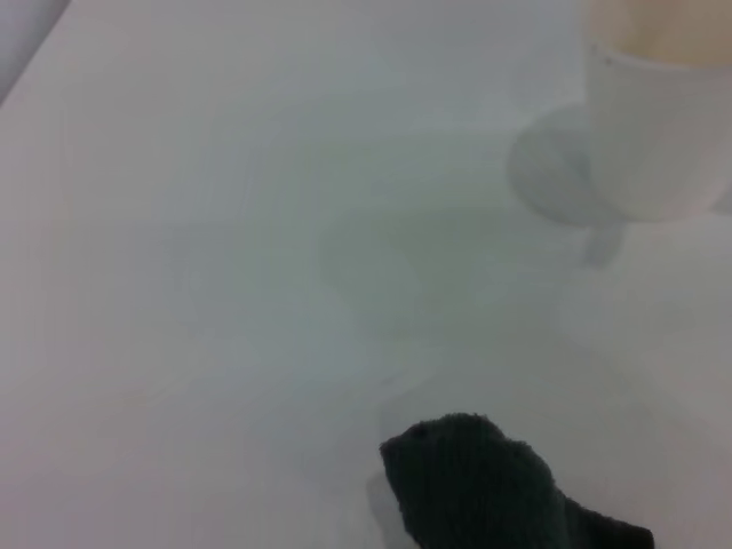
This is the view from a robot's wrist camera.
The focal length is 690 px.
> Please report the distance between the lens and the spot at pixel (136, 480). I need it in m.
roughly 0.249 metres
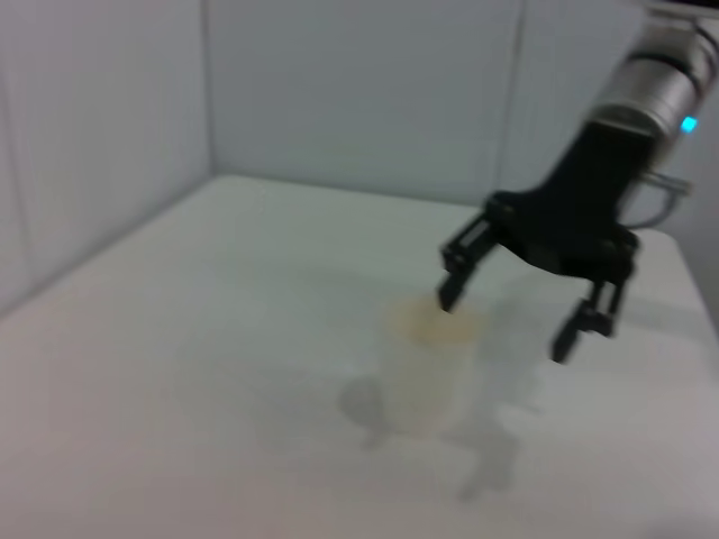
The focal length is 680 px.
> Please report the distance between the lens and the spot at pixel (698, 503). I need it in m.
roughly 0.426 metres
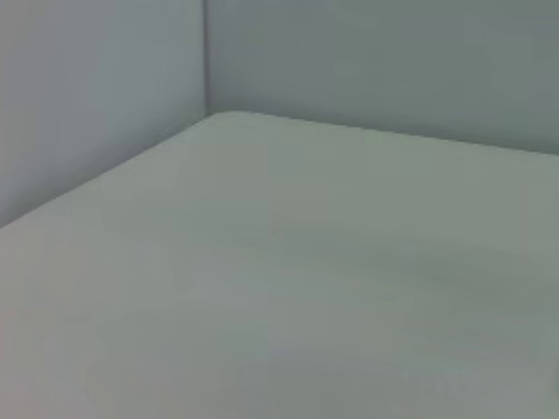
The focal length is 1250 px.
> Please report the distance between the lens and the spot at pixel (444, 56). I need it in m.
roughly 0.906 metres
